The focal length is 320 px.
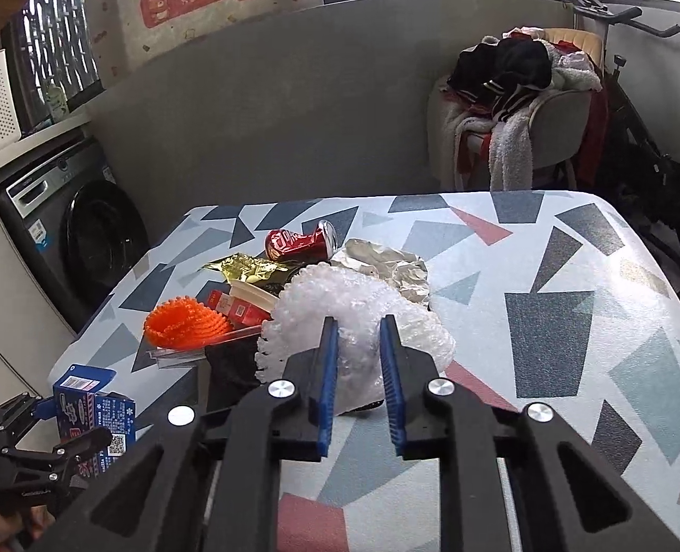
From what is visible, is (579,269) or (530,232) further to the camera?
(530,232)

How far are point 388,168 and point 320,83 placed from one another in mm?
458

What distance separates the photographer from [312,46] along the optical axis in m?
0.971

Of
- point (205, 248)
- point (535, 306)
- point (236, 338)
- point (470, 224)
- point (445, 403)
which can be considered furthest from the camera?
point (205, 248)

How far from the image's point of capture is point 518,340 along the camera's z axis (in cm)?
29.3

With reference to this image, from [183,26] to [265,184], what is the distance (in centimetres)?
79.2

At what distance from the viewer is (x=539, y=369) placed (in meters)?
0.260

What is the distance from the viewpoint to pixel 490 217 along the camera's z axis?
0.470 metres

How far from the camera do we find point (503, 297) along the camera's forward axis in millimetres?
343

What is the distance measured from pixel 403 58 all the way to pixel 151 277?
1143mm

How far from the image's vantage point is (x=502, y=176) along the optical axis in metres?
0.820

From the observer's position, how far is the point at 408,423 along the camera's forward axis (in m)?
0.071

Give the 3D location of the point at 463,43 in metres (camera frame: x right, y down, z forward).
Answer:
(0.495, -0.937, 0.997)

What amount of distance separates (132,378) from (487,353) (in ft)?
1.482

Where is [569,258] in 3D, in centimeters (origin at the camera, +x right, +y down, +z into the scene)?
(30.4, -1.8, 35.3)

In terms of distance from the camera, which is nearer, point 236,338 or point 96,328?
point 236,338

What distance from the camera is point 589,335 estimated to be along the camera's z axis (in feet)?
0.860

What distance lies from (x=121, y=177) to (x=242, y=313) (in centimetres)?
119.4

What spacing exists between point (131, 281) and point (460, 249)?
63.4 centimetres

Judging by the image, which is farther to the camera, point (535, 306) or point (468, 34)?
point (468, 34)

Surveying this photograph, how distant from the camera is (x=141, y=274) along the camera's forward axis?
23.43 inches

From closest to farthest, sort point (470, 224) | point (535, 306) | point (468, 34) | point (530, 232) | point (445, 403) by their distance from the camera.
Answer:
1. point (445, 403)
2. point (535, 306)
3. point (530, 232)
4. point (470, 224)
5. point (468, 34)

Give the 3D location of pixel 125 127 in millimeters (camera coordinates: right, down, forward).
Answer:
(-878, -569, 988)
